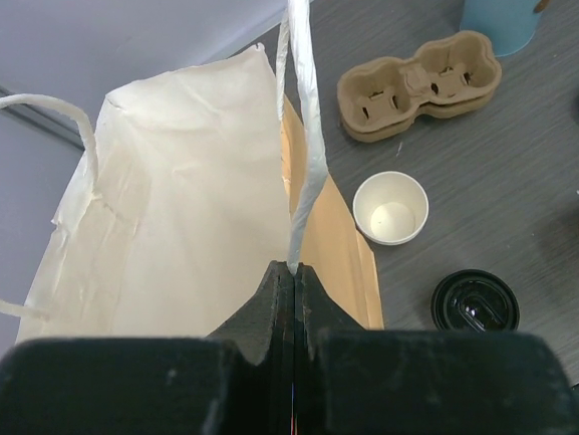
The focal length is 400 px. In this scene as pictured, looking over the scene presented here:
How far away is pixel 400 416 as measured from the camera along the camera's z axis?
0.098ft

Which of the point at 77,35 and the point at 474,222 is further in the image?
the point at 77,35

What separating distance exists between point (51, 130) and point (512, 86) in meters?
0.758

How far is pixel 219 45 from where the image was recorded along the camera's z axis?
73.4 centimetres

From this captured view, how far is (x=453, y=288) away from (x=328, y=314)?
1.223 feet

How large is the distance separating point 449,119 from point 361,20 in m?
0.235

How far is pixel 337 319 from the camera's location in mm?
88

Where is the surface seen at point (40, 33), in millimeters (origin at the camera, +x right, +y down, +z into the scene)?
(-365, -269, 584)

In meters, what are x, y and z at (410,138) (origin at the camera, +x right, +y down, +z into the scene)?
(0.182, -0.119, 0.585)

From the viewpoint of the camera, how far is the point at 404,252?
54.8 cm

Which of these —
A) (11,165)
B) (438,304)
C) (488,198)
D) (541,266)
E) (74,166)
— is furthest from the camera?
(74,166)

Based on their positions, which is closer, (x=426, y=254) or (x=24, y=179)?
(x=426, y=254)

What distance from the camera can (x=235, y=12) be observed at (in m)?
0.696

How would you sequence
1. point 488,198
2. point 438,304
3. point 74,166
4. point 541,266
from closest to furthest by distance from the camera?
point 438,304 → point 541,266 → point 488,198 → point 74,166

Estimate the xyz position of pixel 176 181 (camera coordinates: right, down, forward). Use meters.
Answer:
(-0.071, -0.023, 0.249)

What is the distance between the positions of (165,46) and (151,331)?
0.604 meters

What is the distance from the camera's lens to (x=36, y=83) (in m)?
0.646

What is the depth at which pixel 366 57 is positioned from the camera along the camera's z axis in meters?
0.641

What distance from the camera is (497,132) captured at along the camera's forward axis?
0.550 meters

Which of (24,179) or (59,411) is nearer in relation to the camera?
(59,411)

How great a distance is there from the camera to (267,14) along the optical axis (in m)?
0.719

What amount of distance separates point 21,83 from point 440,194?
0.671 metres

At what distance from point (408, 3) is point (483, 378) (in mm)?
735
